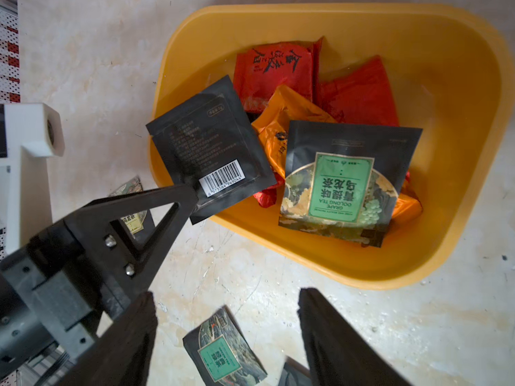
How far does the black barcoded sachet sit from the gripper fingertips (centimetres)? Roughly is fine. roughly 12cm
